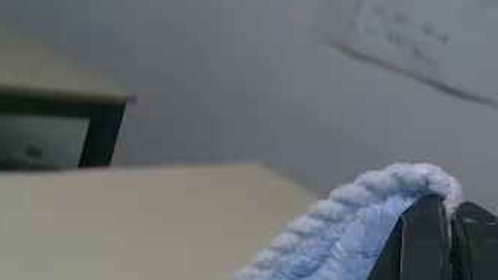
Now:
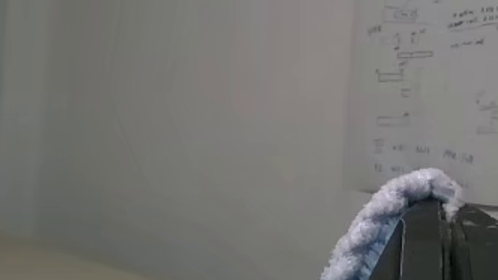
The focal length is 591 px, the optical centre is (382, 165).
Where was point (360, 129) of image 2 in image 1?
out of view
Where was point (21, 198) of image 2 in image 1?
out of view
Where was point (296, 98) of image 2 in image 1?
out of view
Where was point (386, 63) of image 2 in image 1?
out of view
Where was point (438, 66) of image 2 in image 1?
out of view
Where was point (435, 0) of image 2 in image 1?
out of view
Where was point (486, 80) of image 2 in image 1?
out of view
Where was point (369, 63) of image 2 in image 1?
out of view
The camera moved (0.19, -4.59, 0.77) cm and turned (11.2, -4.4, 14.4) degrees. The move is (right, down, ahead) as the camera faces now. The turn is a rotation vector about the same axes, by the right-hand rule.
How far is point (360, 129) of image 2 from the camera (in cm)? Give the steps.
Match in image 1: out of view, so can't triangulate
Estimated depth ≈ 139.3 cm
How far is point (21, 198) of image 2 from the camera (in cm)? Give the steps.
Match in image 1: out of view, so can't triangulate
Estimated depth ≈ 204.2 cm
